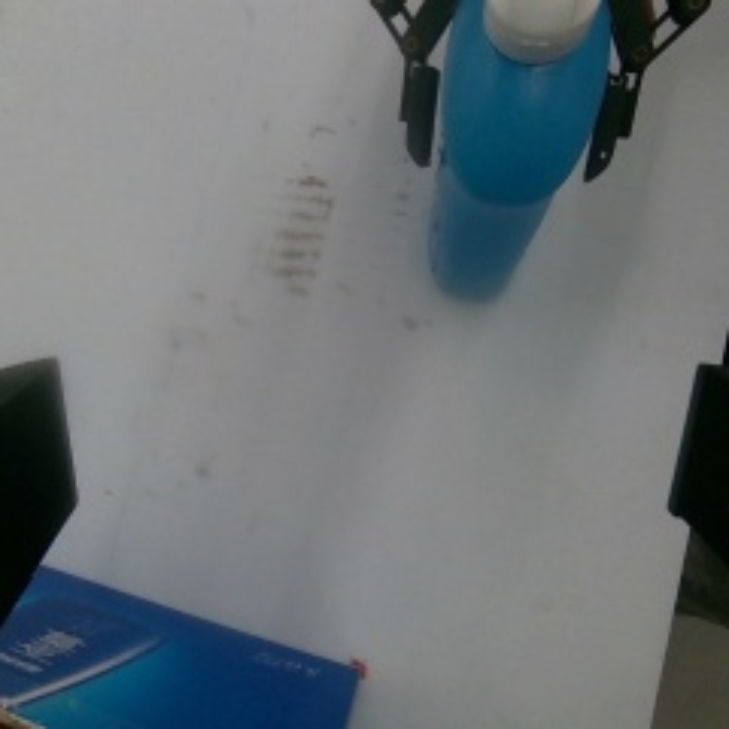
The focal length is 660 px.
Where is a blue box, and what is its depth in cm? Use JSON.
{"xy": [101, 660], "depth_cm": 27.0}
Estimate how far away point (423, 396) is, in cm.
36.3
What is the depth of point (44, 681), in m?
0.238
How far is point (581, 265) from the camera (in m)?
0.360
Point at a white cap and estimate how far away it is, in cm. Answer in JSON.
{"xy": [533, 34], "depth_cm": 19.5}
